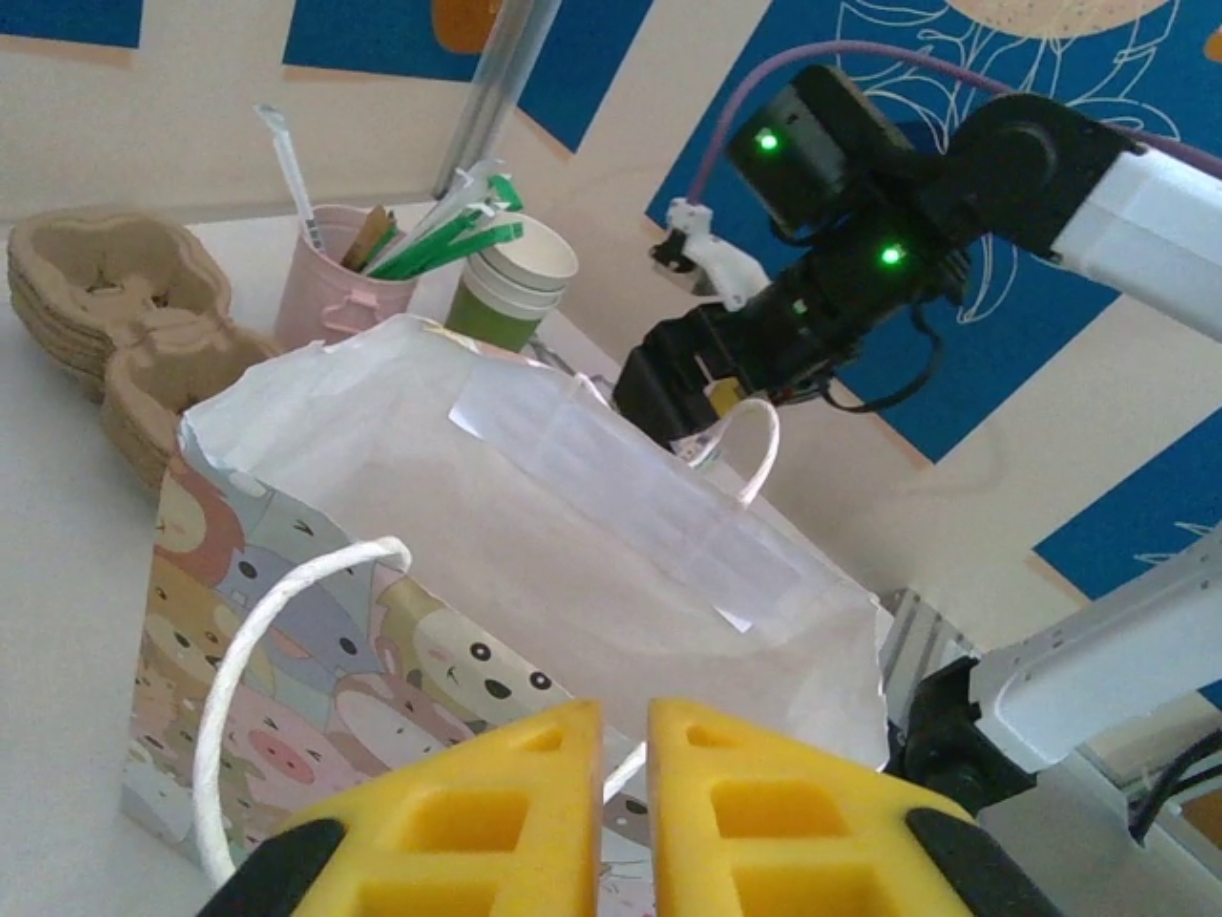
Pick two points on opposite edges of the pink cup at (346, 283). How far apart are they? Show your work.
True size ~ 8.5 cm
Edges: (291, 269), (409, 300)
Size in the image = sqrt((409 - 291)**2 + (300 - 269)**2) = 122 px
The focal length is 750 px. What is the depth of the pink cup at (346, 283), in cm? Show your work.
Distance from the camera = focal length * true size / size in the image = 750 * 8.5 / 122 = 52.3 cm
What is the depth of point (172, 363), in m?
0.448
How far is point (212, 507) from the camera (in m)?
0.201
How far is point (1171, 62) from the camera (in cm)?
58.3
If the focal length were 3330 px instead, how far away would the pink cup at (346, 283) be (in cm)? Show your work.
Distance from the camera = focal length * true size / size in the image = 3330 * 8.5 / 122 = 232.0 cm
